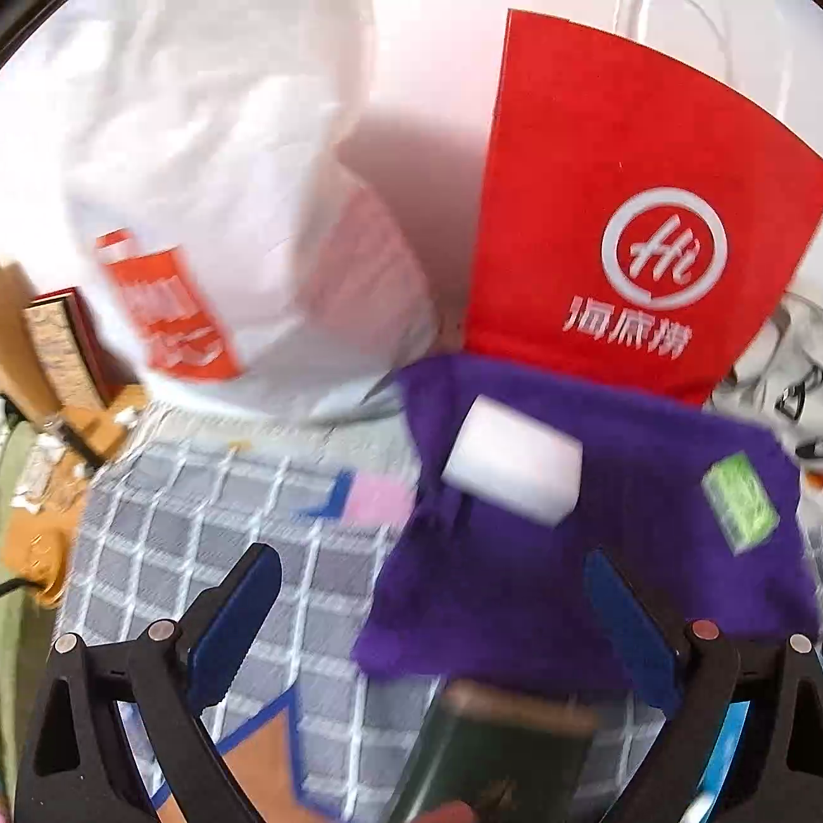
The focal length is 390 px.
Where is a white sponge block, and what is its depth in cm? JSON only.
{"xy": [513, 458], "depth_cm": 22.9}
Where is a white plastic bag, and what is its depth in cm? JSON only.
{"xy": [218, 221], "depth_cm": 11.7}
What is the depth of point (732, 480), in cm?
25.0
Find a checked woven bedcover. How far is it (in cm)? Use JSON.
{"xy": [200, 518], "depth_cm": 22.9}
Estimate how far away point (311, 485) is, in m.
0.25
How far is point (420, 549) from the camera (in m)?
0.20
